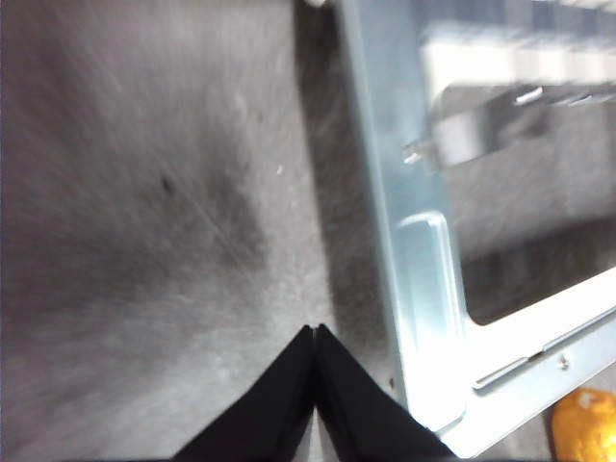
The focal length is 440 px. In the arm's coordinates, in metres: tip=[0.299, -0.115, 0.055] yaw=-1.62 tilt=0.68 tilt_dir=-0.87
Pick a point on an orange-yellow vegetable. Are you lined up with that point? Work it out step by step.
Orange-yellow vegetable: pixel (585, 423)
Where the gripper would land if lowered straight down: (265, 323)
Offset right in the image ≈ 0.179 m
Offset up in the image ≈ -0.063 m
Image right, in the arm's axes = (cos(yaw), sin(yaw)) = (cos(-1.62), sin(-1.62)) = (-0.049, -0.999)
Image up, in the arm's axes = (-sin(yaw), cos(yaw)) = (0.999, -0.049)
Move = offset right * image right + offset up * image up = 0.179 * (-0.049, -0.999) + (-0.063) * (0.999, -0.049) = (-0.072, -0.176) m
New position = tip + move = (0.299, -0.115) + (-0.072, -0.176) = (0.227, -0.291) m
Distance to move = sqrt((-0.072)^2 + (-0.176)^2) = 0.190 m
Lined up (within 0.02 m)? 0.190 >= 0.02, so no
